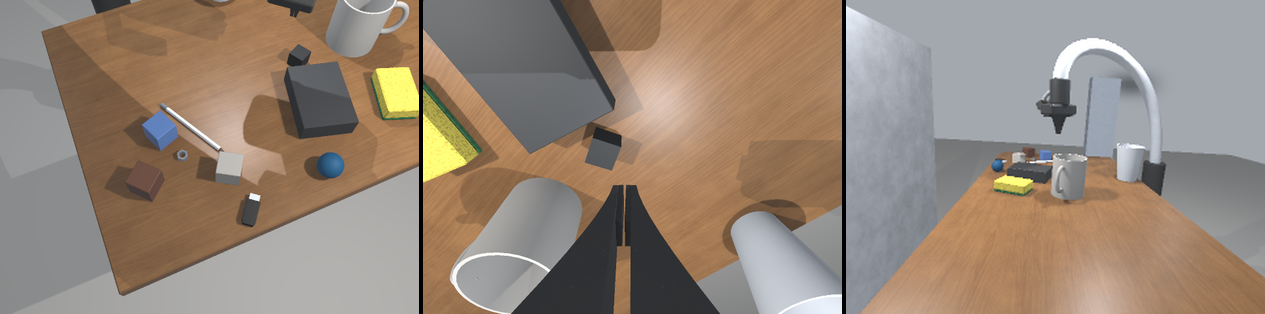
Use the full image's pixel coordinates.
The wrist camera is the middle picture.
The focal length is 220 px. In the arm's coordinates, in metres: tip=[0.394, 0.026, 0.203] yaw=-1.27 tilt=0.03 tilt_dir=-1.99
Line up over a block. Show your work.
Block: at (603, 149)
Spot straight below the gripper: (625, 104)
Error right in the image ≈ -0.020 m
Error up in the image ≈ -0.035 m
Image right, in the arm's axes = (cos(yaw), sin(yaw)) = (cos(-1.27), sin(-1.27)) = (0.296, -0.955)
Image up, in the arm's axes = (-sin(yaw), cos(yaw)) = (0.955, 0.296)
Move = error right × image right + error up × image up = -0.020 × (0.296, -0.955) + (-0.035) × (0.955, 0.296) = (-0.039, 0.009) m
New position = tip + move = (0.394, 0.026) + (-0.039, 0.009) = (0.355, 0.035) m
Length of the move = √((-0.039)² + 0.009²) = 0.040 m
Already lined up (within 0.02 m)? 0.040 ≥ 0.02, so no
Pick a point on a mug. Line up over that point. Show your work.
Mug: at (521, 233)
Spot straight below the gripper: (625, 104)
Error right in the image ≈ -0.087 m
Error up in the image ≈ -0.086 m
Image right, in the arm's axes = (cos(yaw), sin(yaw)) = (cos(-1.27), sin(-1.27)) = (0.296, -0.955)
Image up, in the arm's axes = (-sin(yaw), cos(yaw)) = (0.955, 0.296)
Move = error right × image right + error up × image up = -0.087 × (0.296, -0.955) + (-0.086) × (0.955, 0.296) = (-0.108, 0.058) m
New position = tip + move = (0.394, 0.026) + (-0.108, 0.058) = (0.286, 0.084) m
Length of the move = √((-0.108)² + 0.058²) = 0.123 m
Already lined up (within 0.02 m)? 0.123 ≥ 0.02, so no
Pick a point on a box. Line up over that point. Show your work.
Box: at (522, 64)
Spot straight below the gripper: (625, 104)
Error right in the image ≈ -0.075 m
Error up in the image ≈ 0.040 m
Image right, in the arm's axes = (cos(yaw), sin(yaw)) = (cos(-1.27), sin(-1.27)) = (0.296, -0.955)
Image up, in the arm's axes = (-sin(yaw), cos(yaw)) = (0.955, 0.296)
Move = error right × image right + error up × image up = -0.075 × (0.296, -0.955) + 0.040 × (0.955, 0.296) = (0.016, 0.083) m
New position = tip + move = (0.394, 0.026) + (0.016, 0.083) = (0.410, 0.109) m
Length of the move = √(0.016² + 0.083²) = 0.085 m
Already lined up (within 0.02 m)? 0.085 ≥ 0.02, so no
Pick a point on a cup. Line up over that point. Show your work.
Cup: at (784, 268)
Spot straight below the gripper: (625, 104)
Error right in the image ≈ 0.150 m
Error up in the image ≈ -0.137 m
Image right, in the arm's axes = (cos(yaw), sin(yaw)) = (cos(-1.27), sin(-1.27)) = (0.296, -0.955)
Image up, in the arm's axes = (-sin(yaw), cos(yaw)) = (0.955, 0.296)
Move = error right × image right + error up × image up = 0.150 × (0.296, -0.955) + (-0.137) × (0.955, 0.296) = (-0.086, -0.184) m
New position = tip + move = (0.394, 0.026) + (-0.086, -0.184) = (0.308, -0.158) m
Length of the move = √((-0.086)² + (-0.184)²) = 0.203 m
Already lined up (within 0.02 m)? 0.203 ≥ 0.02, so no
